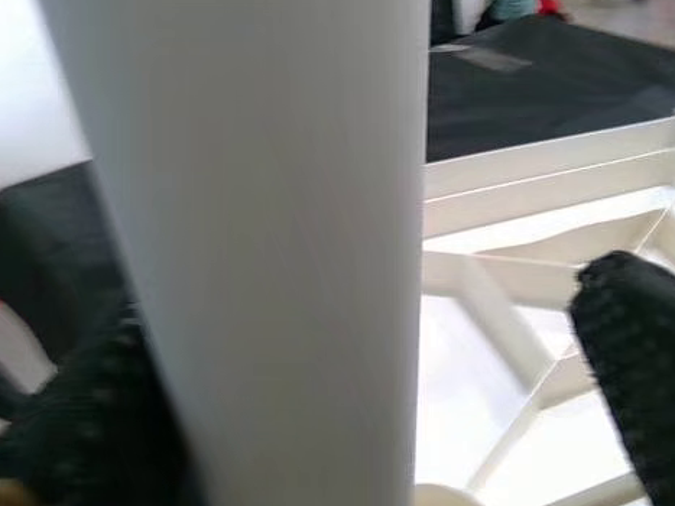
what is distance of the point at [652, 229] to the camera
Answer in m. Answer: 0.381 m.
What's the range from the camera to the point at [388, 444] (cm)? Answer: 7.1 cm.
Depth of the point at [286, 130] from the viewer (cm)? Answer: 5.1 cm.
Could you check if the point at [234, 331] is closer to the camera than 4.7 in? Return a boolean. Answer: True
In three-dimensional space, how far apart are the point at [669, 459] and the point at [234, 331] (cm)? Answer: 5.6 cm.
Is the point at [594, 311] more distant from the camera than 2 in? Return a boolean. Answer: True
